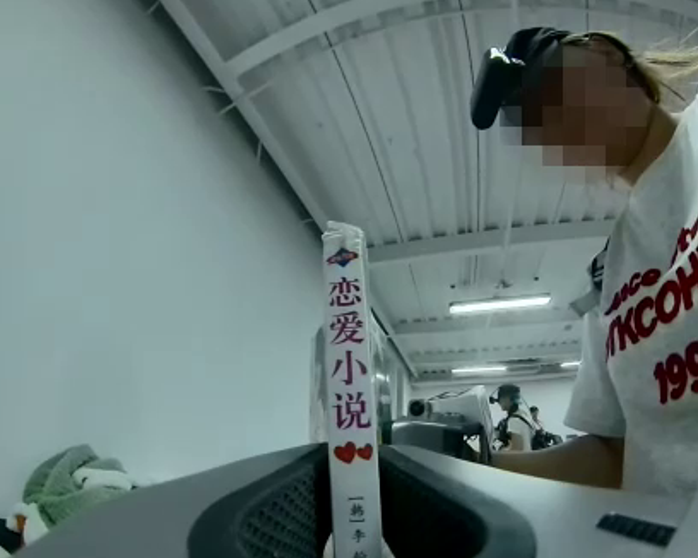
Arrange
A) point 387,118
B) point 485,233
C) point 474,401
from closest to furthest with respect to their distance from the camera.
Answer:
point 474,401 < point 387,118 < point 485,233

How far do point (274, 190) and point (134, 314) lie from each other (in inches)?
52.51

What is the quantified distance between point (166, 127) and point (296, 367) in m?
1.62

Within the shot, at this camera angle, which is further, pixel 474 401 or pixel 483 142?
pixel 483 142

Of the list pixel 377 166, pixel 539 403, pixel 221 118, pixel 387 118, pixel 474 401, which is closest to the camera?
pixel 474 401

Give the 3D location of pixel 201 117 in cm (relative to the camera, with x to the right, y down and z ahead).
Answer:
(-81.5, -92.6, 126.0)

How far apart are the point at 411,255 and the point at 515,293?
1.75 m

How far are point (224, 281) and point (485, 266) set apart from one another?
8.750 ft

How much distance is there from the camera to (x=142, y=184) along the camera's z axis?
3.062ft

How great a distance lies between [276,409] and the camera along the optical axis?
1443 mm

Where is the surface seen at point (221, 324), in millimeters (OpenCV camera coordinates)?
(-643, 215, 1220)

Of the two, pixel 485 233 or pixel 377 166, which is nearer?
pixel 377 166

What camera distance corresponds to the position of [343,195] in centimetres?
225.3

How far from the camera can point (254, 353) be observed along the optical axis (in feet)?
4.54

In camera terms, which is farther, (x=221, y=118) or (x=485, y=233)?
(x=485, y=233)

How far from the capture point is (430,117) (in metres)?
1.61

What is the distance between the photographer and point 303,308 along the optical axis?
6.484ft

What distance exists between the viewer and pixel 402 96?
4.997 ft

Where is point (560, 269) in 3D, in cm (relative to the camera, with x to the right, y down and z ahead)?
(245.8, -18.6, 255.6)

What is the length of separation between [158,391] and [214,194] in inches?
40.22

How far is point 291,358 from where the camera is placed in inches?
67.03

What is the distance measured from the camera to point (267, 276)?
164.2 centimetres

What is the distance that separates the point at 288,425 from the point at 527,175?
2597 mm
